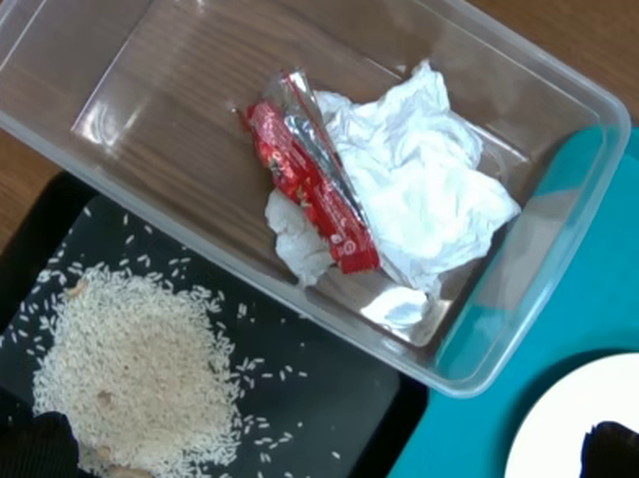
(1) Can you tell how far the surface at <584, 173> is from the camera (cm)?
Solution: It's 29.7 centimetres away.
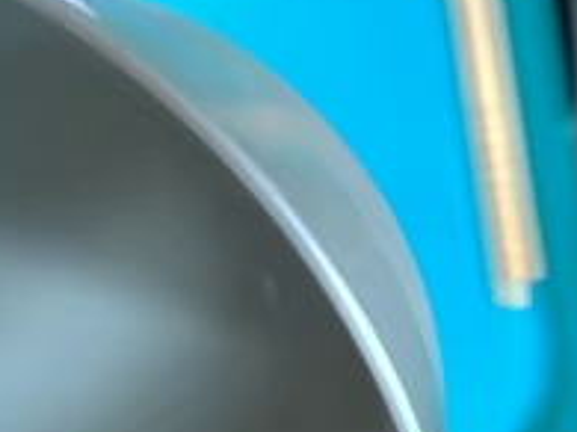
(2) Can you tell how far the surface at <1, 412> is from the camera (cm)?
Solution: It's 15.1 centimetres away.
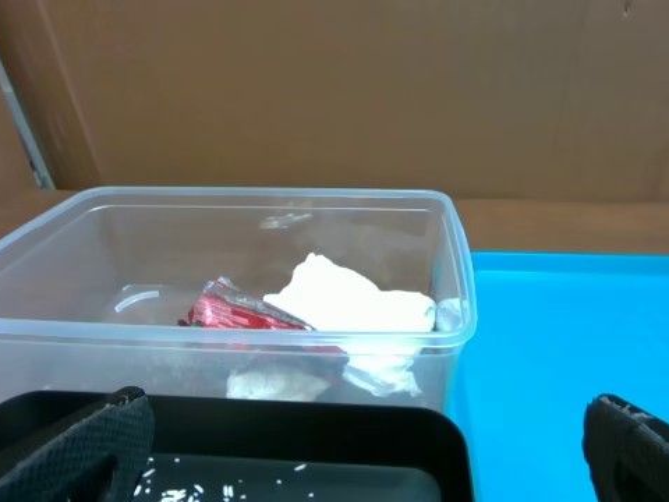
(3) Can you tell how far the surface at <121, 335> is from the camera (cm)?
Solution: It's 24.1 centimetres away.
